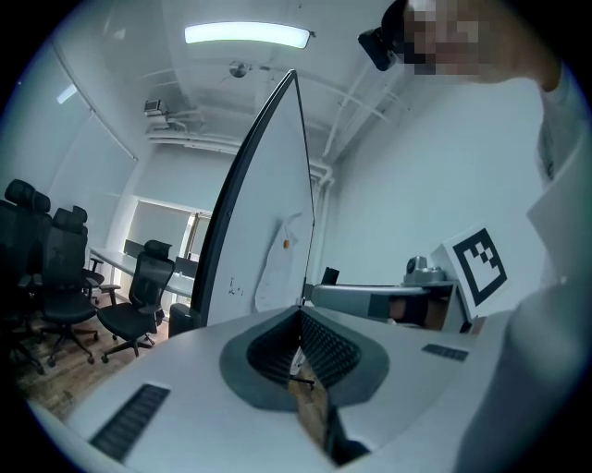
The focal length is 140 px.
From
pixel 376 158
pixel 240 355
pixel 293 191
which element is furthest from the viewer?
pixel 376 158

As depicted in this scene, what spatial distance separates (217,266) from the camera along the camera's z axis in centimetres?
14.9

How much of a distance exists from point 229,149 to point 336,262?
2.383 m

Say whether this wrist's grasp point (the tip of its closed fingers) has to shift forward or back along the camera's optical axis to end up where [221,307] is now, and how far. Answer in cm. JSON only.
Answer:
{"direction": "forward", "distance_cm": 5.0}

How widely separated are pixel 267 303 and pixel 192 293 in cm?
23.3

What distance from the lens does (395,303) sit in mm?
92

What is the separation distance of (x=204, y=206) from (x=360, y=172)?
239.3cm

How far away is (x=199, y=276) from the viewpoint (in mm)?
129

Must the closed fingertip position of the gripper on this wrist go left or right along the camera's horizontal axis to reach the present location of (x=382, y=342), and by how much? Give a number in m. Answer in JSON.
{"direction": "right", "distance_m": 0.034}

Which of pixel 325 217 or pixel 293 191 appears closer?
pixel 293 191

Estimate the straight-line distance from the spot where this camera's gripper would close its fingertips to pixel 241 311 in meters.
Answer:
0.162

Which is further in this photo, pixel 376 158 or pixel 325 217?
pixel 325 217

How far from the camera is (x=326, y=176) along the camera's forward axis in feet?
6.853

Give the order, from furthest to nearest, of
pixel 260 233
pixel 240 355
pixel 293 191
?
1. pixel 293 191
2. pixel 260 233
3. pixel 240 355

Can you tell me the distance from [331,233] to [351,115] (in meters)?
1.925

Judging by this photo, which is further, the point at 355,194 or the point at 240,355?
the point at 355,194

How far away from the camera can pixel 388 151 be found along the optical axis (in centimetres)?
132.8

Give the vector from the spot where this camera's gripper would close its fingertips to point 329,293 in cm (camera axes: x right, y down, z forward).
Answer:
(2.4, 0.1, 1.7)

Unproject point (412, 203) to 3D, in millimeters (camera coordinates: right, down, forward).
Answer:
(1007, -291, 1000)

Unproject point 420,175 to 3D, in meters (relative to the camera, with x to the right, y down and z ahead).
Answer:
(1.083, -0.544, 0.926)

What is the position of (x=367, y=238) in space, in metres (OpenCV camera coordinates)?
(0.810, 0.022, 1.495)

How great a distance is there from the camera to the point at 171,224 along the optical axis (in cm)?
181.7

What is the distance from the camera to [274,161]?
259 millimetres

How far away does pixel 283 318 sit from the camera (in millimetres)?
87

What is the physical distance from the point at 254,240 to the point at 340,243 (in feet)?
6.339

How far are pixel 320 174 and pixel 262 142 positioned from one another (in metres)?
2.147

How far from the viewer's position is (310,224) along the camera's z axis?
1098 mm
